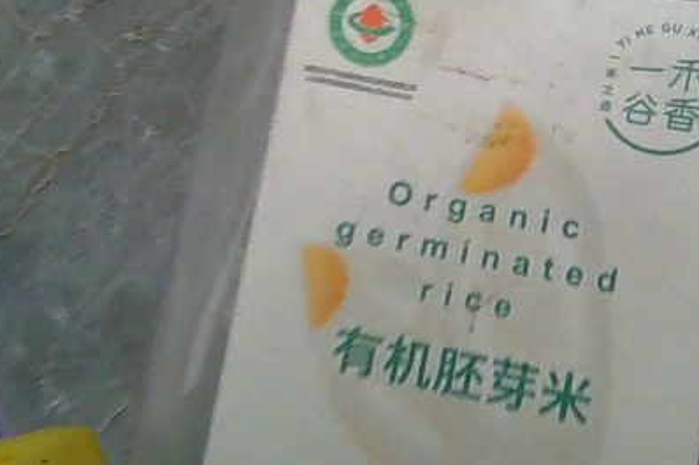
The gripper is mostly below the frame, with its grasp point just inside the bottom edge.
From the end effector fingertips to the white rice label located at [489, 258] it is 1 in.
